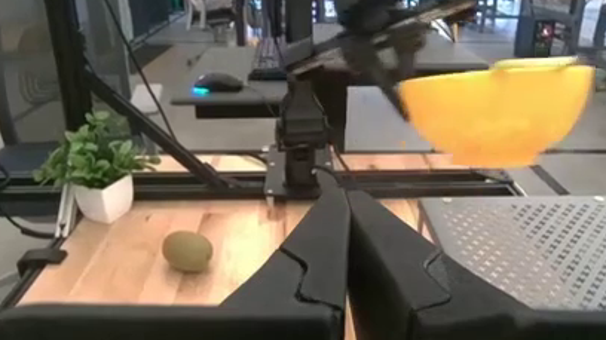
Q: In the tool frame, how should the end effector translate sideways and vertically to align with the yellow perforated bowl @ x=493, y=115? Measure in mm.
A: right: 122, then down: 57
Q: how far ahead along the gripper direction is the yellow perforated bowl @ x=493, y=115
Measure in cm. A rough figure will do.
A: 23
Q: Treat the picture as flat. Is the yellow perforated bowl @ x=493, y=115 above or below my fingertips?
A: above
